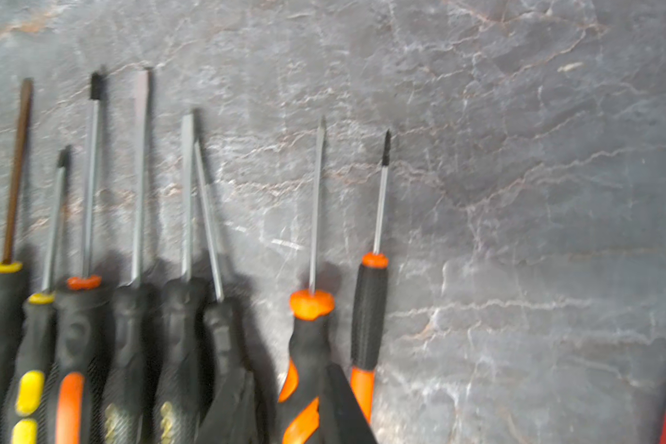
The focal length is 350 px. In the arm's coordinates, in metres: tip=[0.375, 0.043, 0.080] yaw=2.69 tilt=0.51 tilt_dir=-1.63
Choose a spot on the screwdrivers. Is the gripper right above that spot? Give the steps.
Screwdrivers: at (135, 326)
Spot straight below the gripper: (311, 325)
Error right in the image ≈ -0.083 m
Error up in the image ≈ -0.007 m
Image right, in the arm's axes = (cos(yaw), sin(yaw)) = (cos(2.69), sin(2.69)) = (-0.900, 0.436)
Image up, in the arm's axes = (-sin(yaw), cos(yaw)) = (-0.436, -0.900)
Move = error right * image right + error up * image up = -0.083 * (-0.900, 0.436) + (-0.007) * (-0.436, -0.900) = (0.078, -0.030) m
New position = tip + move = (0.375, 0.043) + (0.078, -0.030) = (0.453, 0.013) m
Distance to move = sqrt(0.078^2 + (-0.030)^2) = 0.084 m
Lined up (within 0.02 m)? 0.084 >= 0.02, so no
